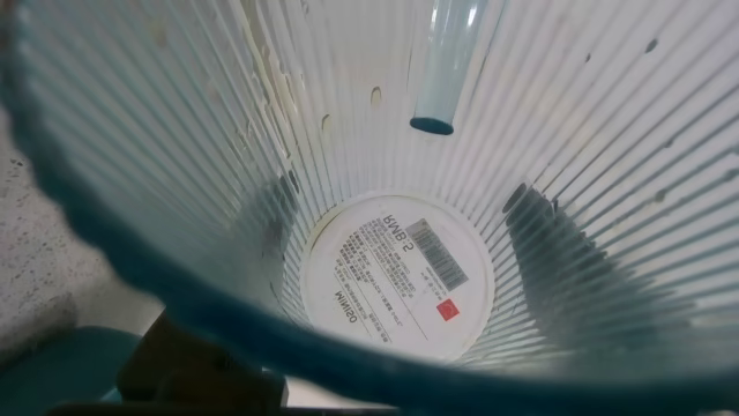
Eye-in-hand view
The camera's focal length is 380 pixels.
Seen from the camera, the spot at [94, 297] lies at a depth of 32.0cm.
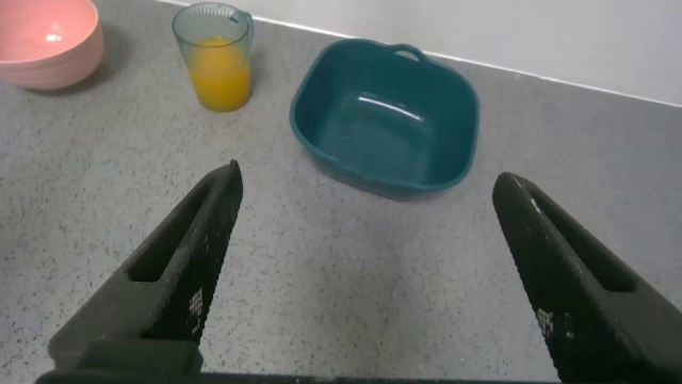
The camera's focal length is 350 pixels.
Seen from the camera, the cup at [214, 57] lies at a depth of 38.8cm.
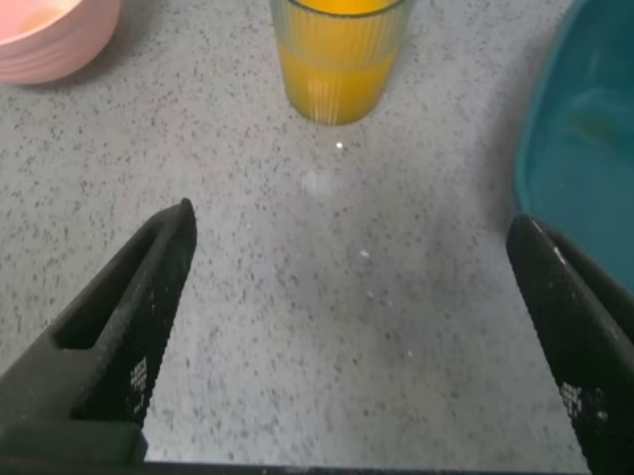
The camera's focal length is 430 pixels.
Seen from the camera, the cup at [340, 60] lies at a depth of 23.9cm.
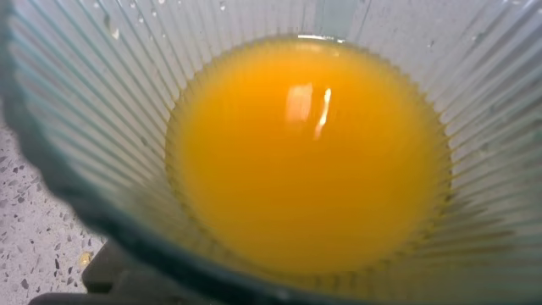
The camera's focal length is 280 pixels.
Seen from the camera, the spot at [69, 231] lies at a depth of 12.5cm.
